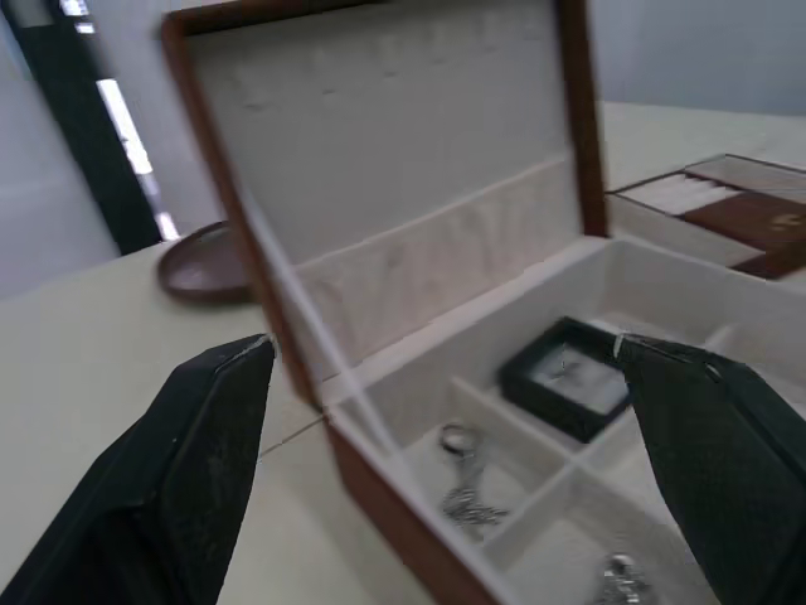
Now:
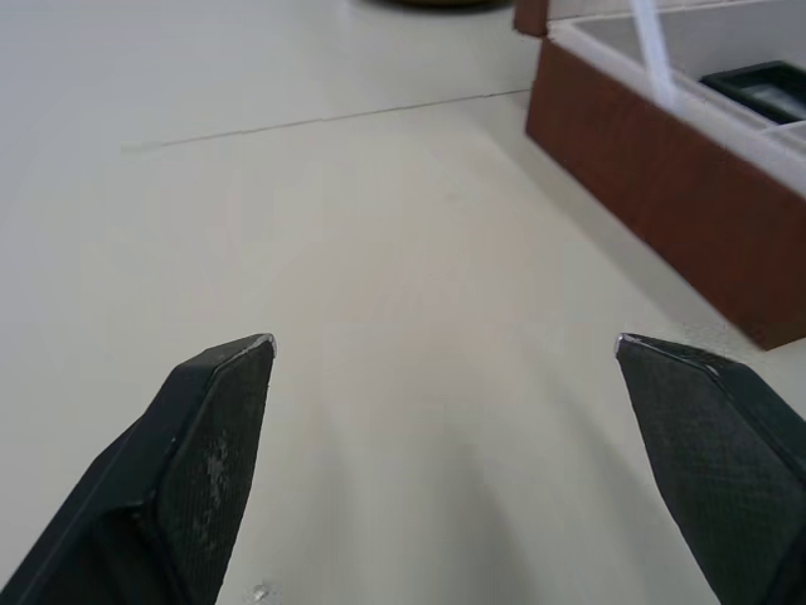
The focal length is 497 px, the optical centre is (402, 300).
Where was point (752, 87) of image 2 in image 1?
[550, 353]
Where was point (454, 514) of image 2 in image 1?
out of view
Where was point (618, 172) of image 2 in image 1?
[431, 579]
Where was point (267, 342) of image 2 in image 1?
on the gripper
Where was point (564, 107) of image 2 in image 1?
[363, 487]
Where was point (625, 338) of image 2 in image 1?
out of view
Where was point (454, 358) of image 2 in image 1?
out of view
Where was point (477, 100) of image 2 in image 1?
[289, 446]
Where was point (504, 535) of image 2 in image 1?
out of view
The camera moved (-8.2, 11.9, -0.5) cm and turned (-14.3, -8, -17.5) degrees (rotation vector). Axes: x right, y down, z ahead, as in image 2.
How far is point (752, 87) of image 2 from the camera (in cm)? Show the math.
Match in image 1: (550, 353)
Lens distortion: small
Without the rotation = (550, 353) rotated by (14.3, 8, 17.5) degrees = (622, 285)
Parallax in y = 285 − 87 = 198 px
Pixels from centre = 285 − 300 = -15 px
Depth = (focal length × move down − pixels from centre × move ahead) ÷ parallax = (497 × 11.9 − (-15) × (-0.5)) ÷ 198 = (5914.3 − 7.5) ÷ 198 = 5906.8 ÷ 198 = 29.8 cm
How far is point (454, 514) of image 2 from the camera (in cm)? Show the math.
Match in image 1: out of view, so can't triangulate
Estimated depth ≈ 12.8 cm
